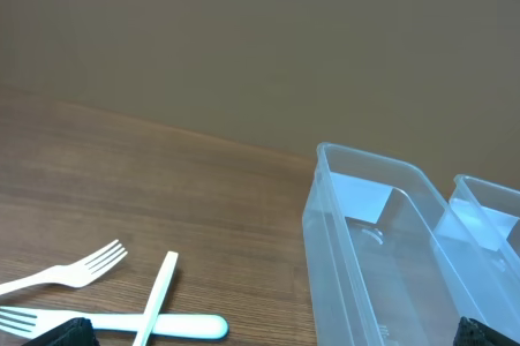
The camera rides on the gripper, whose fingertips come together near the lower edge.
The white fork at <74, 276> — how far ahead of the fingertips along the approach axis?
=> 172 millimeters
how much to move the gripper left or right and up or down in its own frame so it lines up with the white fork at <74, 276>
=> left by 163 millimeters, down by 112 millimeters
